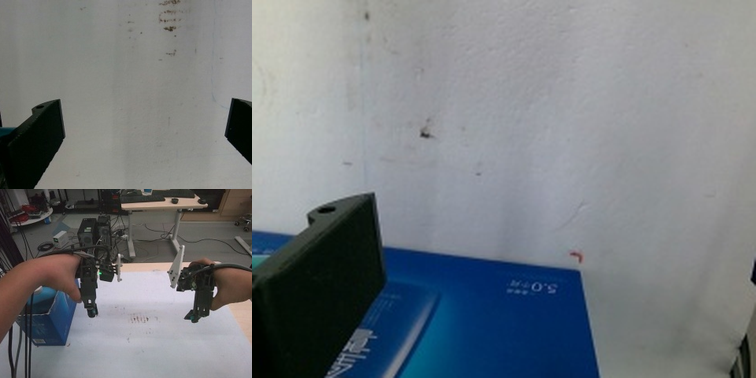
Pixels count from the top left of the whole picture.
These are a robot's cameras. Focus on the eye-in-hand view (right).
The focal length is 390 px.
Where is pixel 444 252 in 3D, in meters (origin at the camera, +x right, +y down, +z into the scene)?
(-0.043, 0.046, 0.289)

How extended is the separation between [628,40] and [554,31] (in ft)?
0.148

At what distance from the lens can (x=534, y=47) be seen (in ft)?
0.784

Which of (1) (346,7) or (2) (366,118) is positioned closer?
(1) (346,7)

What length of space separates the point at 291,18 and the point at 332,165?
0.091 metres

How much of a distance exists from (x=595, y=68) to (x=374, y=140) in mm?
150

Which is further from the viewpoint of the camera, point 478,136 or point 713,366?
point 713,366

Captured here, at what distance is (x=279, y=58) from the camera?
253 mm

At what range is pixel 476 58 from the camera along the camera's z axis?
243mm

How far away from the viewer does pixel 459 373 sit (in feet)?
0.601

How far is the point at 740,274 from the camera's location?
0.919 feet

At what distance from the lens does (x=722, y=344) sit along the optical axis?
0.990ft

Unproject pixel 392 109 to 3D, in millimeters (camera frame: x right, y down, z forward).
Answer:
(-71, -51, 258)

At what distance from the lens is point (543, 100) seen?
0.816 feet

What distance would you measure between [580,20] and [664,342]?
25.0 cm

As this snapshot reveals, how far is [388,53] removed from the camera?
0.247m

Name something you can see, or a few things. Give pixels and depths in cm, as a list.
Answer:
- white mat (557, 118): 25.2 cm
- blue box (467, 342): 20.3 cm

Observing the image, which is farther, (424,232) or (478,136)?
(424,232)
